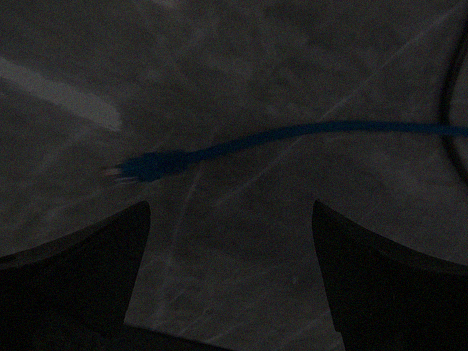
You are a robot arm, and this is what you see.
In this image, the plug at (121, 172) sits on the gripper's left.
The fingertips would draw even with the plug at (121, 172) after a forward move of 0.02 m.
